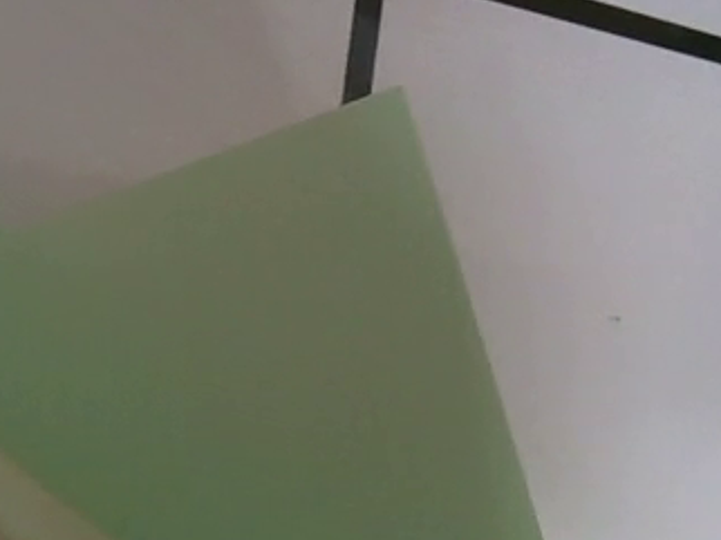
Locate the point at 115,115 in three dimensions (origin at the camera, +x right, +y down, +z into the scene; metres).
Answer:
(-0.030, -0.019, 0.108)

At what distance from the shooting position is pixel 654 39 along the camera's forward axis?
13.8cm

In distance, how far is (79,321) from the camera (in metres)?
0.10

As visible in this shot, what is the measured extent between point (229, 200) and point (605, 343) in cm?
6.0

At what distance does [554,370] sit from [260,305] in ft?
0.15

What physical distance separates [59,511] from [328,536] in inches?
1.39

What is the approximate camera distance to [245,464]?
4.40 inches

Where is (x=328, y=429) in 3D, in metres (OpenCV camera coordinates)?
(-0.004, 0.021, 0.116)

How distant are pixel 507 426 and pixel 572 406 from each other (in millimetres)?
11

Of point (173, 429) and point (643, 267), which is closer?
point (173, 429)

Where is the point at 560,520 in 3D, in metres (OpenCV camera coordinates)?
(0.029, 0.037, 0.130)

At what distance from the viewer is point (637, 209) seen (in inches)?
5.35

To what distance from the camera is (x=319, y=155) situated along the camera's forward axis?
0.387 feet

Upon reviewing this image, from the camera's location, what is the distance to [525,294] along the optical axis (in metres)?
0.13

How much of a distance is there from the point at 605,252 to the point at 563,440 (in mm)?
28

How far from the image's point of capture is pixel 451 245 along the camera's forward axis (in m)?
0.12

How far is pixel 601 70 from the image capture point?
0.13 meters

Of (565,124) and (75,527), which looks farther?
(565,124)

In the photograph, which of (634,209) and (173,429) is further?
(634,209)

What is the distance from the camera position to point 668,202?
0.14 metres

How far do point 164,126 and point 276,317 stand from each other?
0.03 metres
